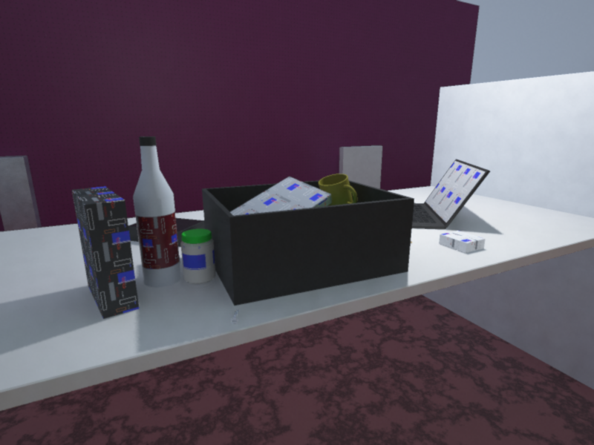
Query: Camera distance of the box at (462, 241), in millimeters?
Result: The z-distance from the camera to the box at (462, 241) is 942 millimetres.
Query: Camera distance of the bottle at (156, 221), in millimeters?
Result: The z-distance from the camera to the bottle at (156, 221) is 712 millimetres.
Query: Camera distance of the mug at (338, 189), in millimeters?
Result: The z-distance from the camera to the mug at (338, 189) is 890 millimetres.
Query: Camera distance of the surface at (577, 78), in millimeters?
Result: The z-distance from the camera to the surface at (577, 78) is 1269 millimetres.
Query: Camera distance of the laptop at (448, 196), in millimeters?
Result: The z-distance from the camera to the laptop at (448, 196) is 1248 millimetres.
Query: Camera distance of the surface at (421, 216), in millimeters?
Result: The z-distance from the camera to the surface at (421, 216) is 1244 millimetres.
